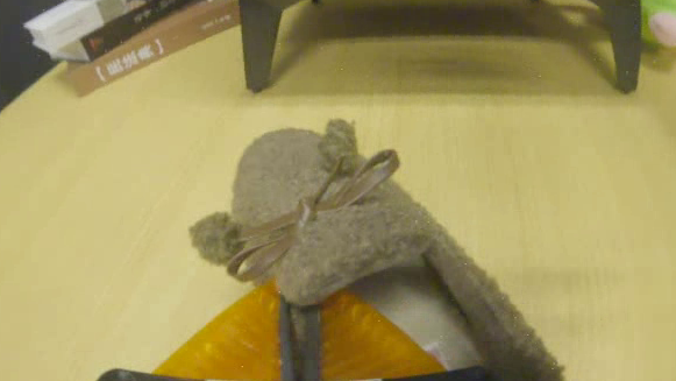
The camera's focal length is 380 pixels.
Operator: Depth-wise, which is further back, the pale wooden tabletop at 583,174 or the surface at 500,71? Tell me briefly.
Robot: The surface at 500,71 is further.
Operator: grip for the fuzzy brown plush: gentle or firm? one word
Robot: Gentle
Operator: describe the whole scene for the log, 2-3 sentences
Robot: A fuzzy brown plush item with a brown ribbon bow lies on a pale wooden table, right by the gripper's orange fingers. Some boxes or books are stacked at the upper left, and the dark legs of a stand or similar object are at the top. Something green and pinkish is partly visible at the upper right edge.
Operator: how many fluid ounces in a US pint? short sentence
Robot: A US pint is 16 US fluid ounces.
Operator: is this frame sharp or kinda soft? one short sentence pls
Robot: It's soft and a bit blurry, with little fine detail.
